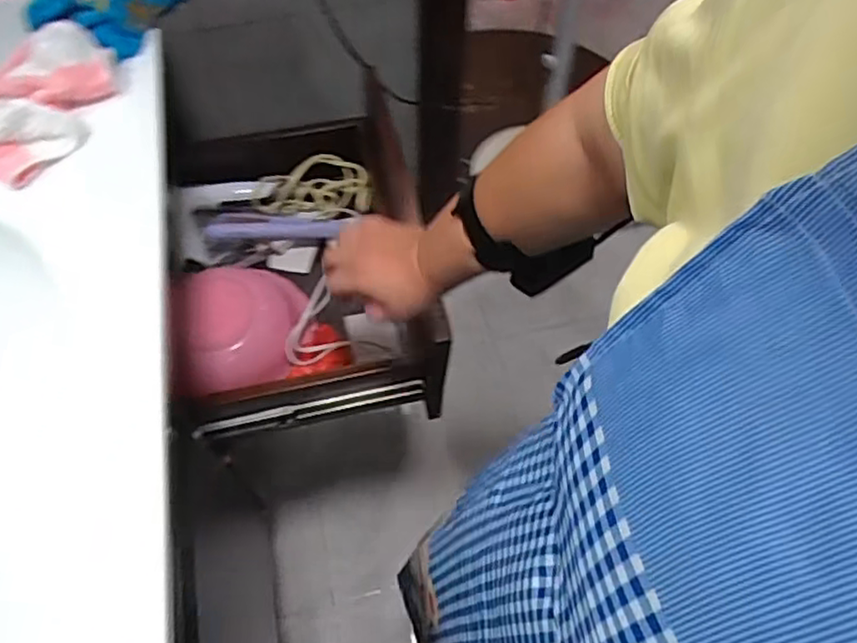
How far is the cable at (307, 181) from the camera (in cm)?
92.5
